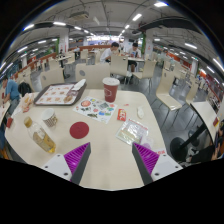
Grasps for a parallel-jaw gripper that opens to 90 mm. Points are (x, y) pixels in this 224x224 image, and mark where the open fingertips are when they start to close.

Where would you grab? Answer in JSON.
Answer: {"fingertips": [[43, 122], [56, 112]]}

